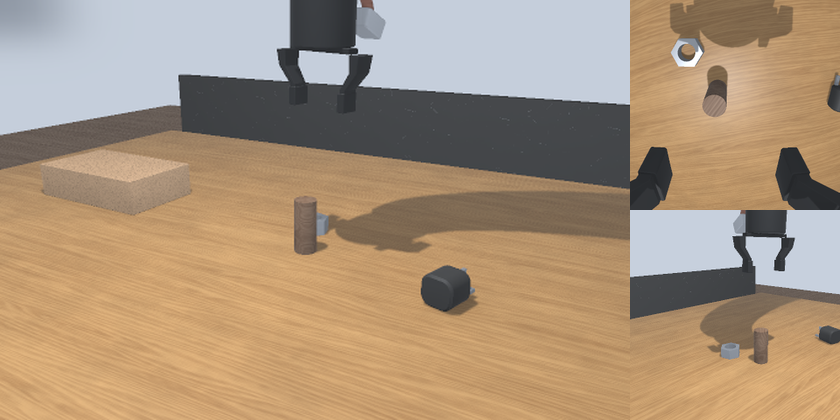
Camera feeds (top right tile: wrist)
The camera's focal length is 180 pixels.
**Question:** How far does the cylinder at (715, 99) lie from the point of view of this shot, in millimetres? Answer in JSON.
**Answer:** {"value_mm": 206}

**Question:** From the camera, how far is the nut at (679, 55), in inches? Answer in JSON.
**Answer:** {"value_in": 9.3}

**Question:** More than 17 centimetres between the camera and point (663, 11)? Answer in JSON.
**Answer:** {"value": true}

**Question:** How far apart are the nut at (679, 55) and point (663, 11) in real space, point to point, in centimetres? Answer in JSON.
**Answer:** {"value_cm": 7.3}

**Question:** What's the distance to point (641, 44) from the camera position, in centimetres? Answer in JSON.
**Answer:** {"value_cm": 23.9}

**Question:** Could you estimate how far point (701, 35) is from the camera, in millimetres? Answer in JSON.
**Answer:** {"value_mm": 240}

